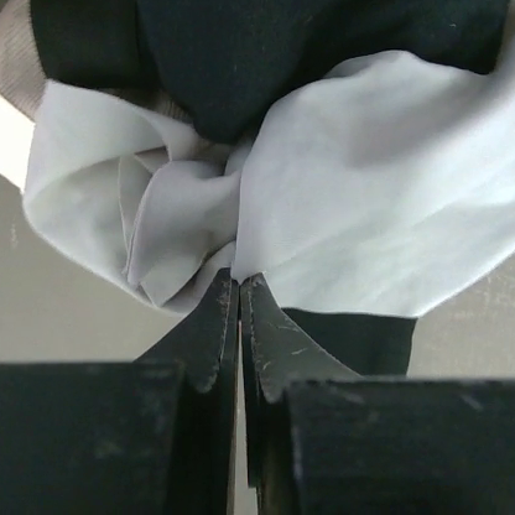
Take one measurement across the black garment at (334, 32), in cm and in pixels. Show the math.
Physical span ≈ 14.5 cm
Edges: (34, 32), (502, 32)
Span in pixels = 502 − 34 = 468 px
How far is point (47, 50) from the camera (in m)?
0.155
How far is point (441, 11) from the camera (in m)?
0.133
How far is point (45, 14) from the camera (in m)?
0.151
